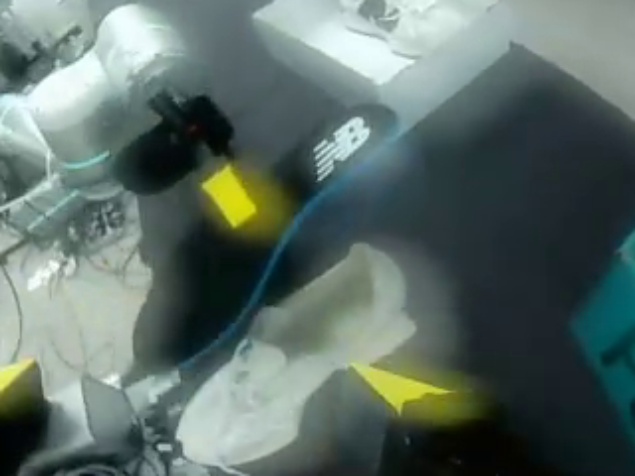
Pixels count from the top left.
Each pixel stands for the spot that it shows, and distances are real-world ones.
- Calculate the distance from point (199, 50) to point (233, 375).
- roughly 32.0 inches
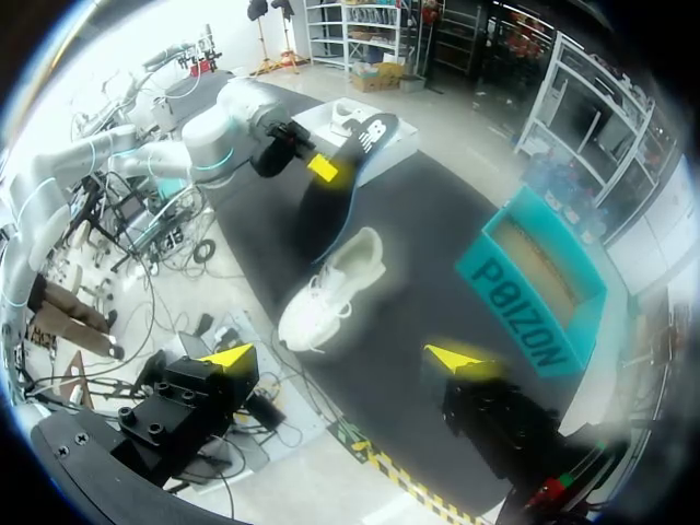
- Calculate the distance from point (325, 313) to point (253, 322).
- roughly 37.5 inches
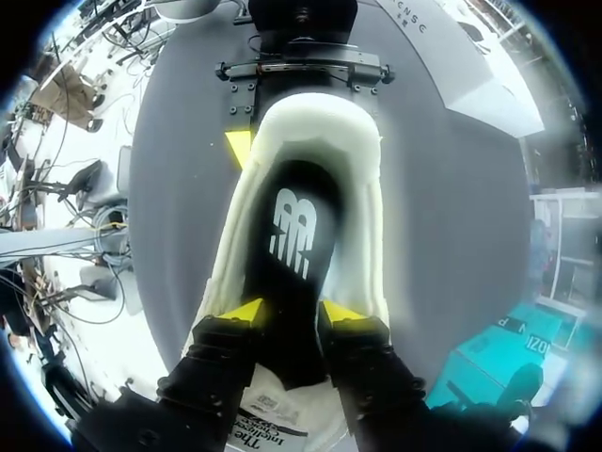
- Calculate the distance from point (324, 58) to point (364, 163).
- roughly 4.1 inches
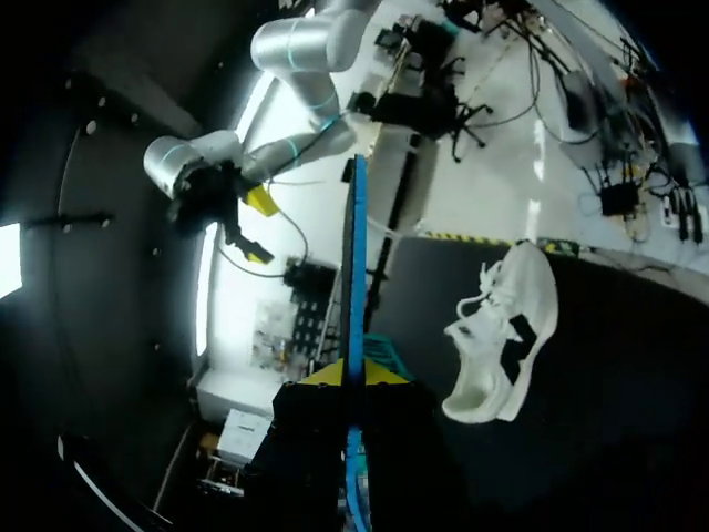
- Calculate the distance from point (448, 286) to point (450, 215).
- roughly 64.3 inches
